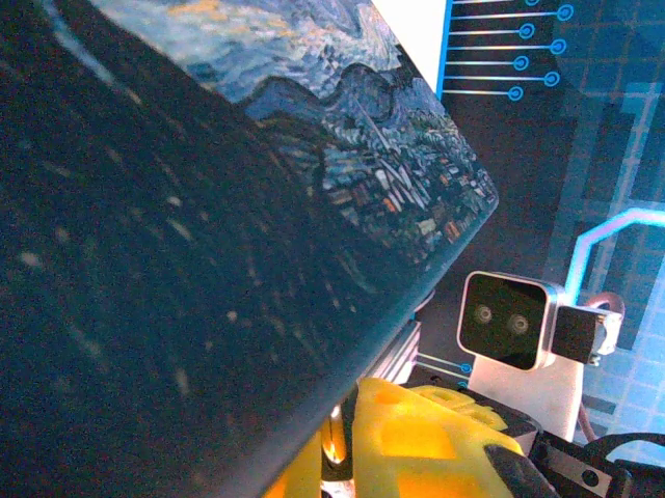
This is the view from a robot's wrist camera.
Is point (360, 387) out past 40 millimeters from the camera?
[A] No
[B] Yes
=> [B]
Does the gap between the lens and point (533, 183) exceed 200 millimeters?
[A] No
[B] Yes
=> [B]
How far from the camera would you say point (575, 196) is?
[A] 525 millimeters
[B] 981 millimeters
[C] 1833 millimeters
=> [A]
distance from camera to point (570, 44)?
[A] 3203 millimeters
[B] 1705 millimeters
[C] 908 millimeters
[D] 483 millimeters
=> [D]
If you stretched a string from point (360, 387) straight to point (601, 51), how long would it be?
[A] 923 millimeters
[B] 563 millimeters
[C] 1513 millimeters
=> [B]
